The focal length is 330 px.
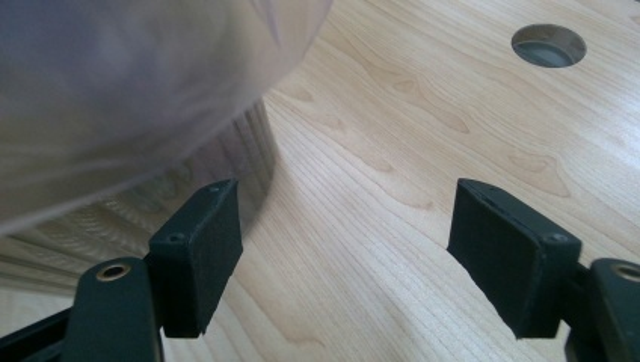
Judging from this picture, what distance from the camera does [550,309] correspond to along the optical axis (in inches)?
2.67

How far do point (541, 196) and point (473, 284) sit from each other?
67 millimetres

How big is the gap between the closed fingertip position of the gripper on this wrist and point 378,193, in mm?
91

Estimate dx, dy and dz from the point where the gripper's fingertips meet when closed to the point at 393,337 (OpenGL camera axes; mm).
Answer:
(28, -71, -48)

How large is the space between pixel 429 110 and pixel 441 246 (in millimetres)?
97

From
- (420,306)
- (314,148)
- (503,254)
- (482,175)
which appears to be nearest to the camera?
(503,254)

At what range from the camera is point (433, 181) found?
19.9cm

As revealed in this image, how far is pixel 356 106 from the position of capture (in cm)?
23.6

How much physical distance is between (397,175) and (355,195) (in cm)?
2.9

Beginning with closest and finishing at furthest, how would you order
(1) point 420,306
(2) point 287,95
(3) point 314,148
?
(1) point 420,306 → (3) point 314,148 → (2) point 287,95

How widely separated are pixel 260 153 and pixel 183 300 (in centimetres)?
12.5

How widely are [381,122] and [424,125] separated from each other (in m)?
0.029

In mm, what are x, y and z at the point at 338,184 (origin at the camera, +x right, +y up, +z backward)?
(12, -3, -206)

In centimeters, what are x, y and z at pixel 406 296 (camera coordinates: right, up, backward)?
(4.5, -6.0, -16.9)

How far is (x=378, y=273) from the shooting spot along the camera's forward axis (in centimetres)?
17.7

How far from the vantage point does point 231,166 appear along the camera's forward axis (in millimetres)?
171

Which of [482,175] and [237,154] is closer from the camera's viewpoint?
[237,154]

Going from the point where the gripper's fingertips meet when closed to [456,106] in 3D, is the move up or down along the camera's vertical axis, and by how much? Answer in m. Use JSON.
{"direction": "up", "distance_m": 0.058}

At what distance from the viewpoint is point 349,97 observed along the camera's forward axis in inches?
9.48

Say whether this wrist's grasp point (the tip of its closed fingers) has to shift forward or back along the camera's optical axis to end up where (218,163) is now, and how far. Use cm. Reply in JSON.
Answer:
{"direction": "forward", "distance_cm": 5.1}

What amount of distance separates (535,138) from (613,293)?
17.9cm

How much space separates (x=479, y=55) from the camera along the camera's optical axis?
0.247 metres

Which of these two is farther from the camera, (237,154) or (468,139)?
(468,139)

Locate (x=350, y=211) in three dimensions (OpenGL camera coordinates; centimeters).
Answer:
(1.9, -1.9, -19.6)

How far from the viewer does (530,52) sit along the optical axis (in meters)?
0.243

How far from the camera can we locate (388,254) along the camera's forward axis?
18.1 cm
